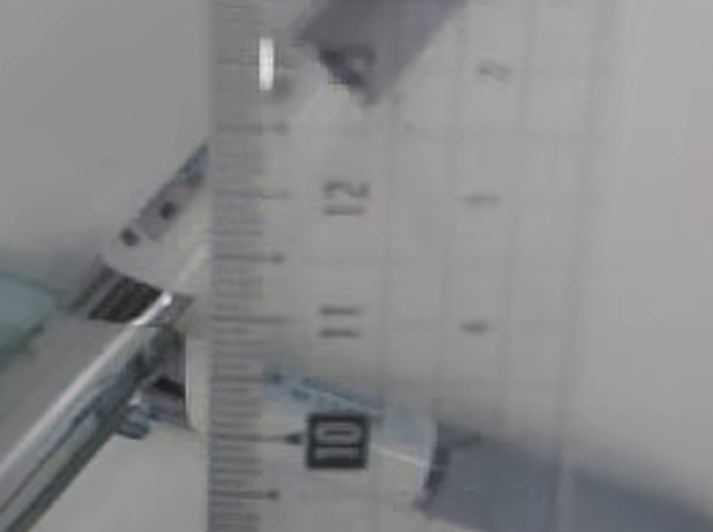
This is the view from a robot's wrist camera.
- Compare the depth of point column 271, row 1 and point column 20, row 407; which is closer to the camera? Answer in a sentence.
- Point column 271, row 1 is in front.
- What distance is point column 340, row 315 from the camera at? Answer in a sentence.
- That's 0.113 meters.
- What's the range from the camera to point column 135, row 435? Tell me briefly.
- Around 0.171 meters.
